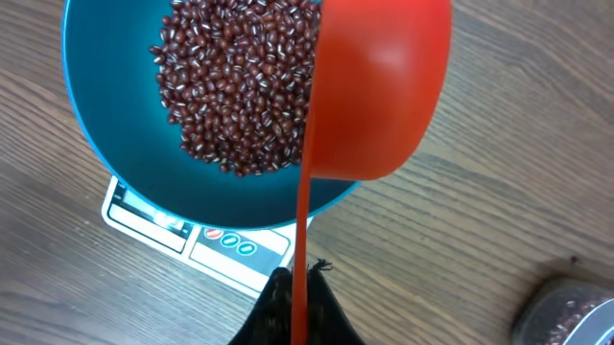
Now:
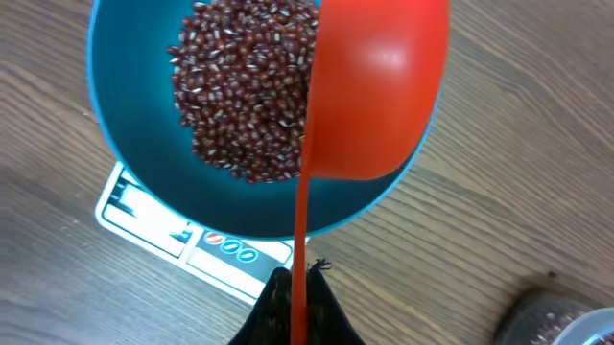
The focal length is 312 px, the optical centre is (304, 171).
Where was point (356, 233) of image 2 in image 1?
[356, 222]
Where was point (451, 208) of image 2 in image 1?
[456, 193]
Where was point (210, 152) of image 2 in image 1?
[198, 147]
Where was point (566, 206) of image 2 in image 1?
[587, 185]
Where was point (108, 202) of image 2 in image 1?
[112, 202]
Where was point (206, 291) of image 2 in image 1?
[212, 286]
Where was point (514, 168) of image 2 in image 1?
[524, 147]
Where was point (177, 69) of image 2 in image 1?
[161, 68]
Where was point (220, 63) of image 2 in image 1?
[201, 59]
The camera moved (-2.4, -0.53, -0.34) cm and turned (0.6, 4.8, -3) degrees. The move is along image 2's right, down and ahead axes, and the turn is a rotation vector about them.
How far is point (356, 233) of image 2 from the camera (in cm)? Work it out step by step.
Match in image 1: (356, 222)
Lens distortion: small
Without the rotation = (356, 222) rotated by (-0.6, -4.8, 3) degrees = (327, 227)
Shift in x = 327 − 356 = -29 px
Pixels from centre = 327 − 304 = 23 px
Depth = (focal length × move right − pixels from centre × move ahead) ÷ shift = (312 × (-2.4) − 23 × (-0.34)) ÷ (-29) = (-748.8 − (-7.82)) ÷ (-29) = -740.98 ÷ (-29) = 25.6 cm
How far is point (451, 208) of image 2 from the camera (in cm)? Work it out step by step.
Match in image 1: (456, 193)
Lens distortion: small
Without the rotation = (456, 193) rotated by (-0.6, -4.8, 3) degrees = (424, 202)
Shift in x = 424 − 451 = -27 px
Pixels from centre = 424 − 304 = 120 px
Depth = (focal length × move right − pixels from centre × move ahead) ÷ shift = (312 × (-2.4) − 120 × (-0.34)) ÷ (-27) = (-748.8 − (-40.8)) ÷ (-27) = -708 ÷ (-27) = 26.2 cm
